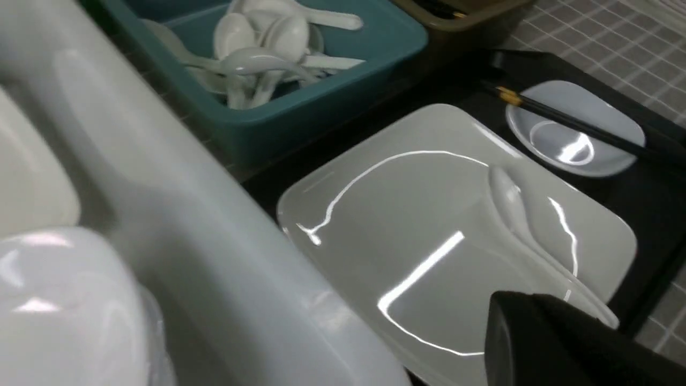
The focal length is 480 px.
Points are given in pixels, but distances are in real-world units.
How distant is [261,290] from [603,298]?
0.298m

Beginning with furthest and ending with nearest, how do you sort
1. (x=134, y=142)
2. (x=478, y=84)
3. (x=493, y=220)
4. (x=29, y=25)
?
(x=478, y=84) > (x=493, y=220) > (x=29, y=25) > (x=134, y=142)

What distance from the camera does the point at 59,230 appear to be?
0.233m

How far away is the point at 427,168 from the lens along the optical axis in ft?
1.512

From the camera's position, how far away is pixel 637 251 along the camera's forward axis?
0.426 meters

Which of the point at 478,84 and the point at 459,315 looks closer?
the point at 459,315

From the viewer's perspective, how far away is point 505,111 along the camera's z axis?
0.507 metres

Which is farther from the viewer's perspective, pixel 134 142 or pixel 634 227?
pixel 634 227

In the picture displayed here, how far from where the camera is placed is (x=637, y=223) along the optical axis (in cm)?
44.6

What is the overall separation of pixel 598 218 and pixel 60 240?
1.373ft

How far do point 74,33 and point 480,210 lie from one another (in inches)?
13.38

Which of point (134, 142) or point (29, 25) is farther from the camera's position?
point (29, 25)

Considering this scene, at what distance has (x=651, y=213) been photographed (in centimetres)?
45.7

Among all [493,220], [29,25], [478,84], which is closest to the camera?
[29,25]

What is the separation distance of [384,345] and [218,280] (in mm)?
110

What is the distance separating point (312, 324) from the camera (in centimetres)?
20.7

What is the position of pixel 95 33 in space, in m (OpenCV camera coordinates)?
(-0.156, -0.103, 0.304)

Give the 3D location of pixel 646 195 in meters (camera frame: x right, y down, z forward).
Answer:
(0.291, -0.003, 0.470)

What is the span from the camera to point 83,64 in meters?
0.290

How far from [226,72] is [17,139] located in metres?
0.184

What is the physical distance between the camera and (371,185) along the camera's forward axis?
0.442 metres

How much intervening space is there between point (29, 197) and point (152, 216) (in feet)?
0.457

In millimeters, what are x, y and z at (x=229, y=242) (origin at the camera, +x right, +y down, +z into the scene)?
(-56, 21, 234)
